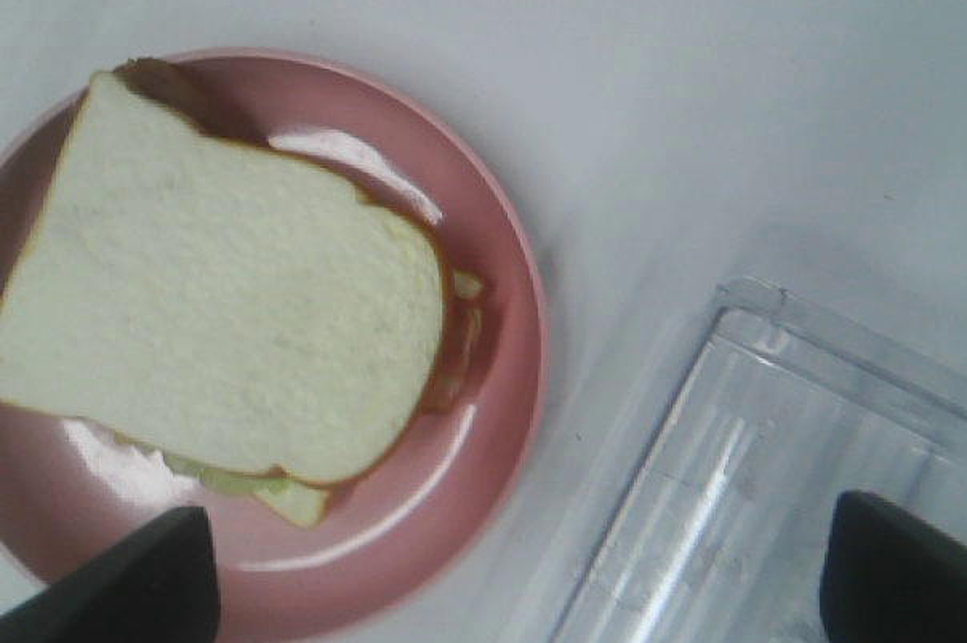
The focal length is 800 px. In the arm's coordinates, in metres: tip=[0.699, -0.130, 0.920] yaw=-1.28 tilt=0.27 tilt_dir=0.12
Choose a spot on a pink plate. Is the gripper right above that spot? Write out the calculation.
Pink plate: pixel (76, 490)
Spot straight below the gripper: (480, 389)
Error right in the image ≈ -0.142 m
Error up in the image ≈ -0.035 m
Image right, in the arm's axes = (cos(yaw), sin(yaw)) = (cos(-1.28), sin(-1.28)) = (0.287, -0.958)
Image up, in the arm's axes = (-sin(yaw), cos(yaw)) = (0.958, 0.287)
Move = error right * image right + error up * image up = -0.142 * (0.287, -0.958) + (-0.035) * (0.958, 0.287) = (-0.074, 0.126) m
New position = tip + move = (0.699, -0.130) + (-0.074, 0.126) = (0.625, -0.004) m
Distance to move = sqrt((-0.074)^2 + 0.126^2) = 0.146 m
Lined up (within 0.02 m)? 0.146 >= 0.02, so no
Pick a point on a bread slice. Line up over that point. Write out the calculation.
Bread slice: pixel (215, 303)
Spot straight below the gripper: (480, 389)
Error right in the image ≈ -0.086 m
Error up in the image ≈ 0.032 m
Image right, in the arm's axes = (cos(yaw), sin(yaw)) = (cos(-1.28), sin(-1.28)) = (0.287, -0.958)
Image up, in the arm's axes = (-sin(yaw), cos(yaw)) = (0.958, 0.287)
Move = error right * image right + error up * image up = -0.086 * (0.287, -0.958) + 0.032 * (0.958, 0.287) = (0.006, 0.092) m
New position = tip + move = (0.699, -0.130) + (0.006, 0.092) = (0.705, -0.038) m
Distance to move = sqrt(0.006^2 + 0.092^2) = 0.092 m
Lined up before the move (within 0.02 m)? 0.092 >= 0.02, so no
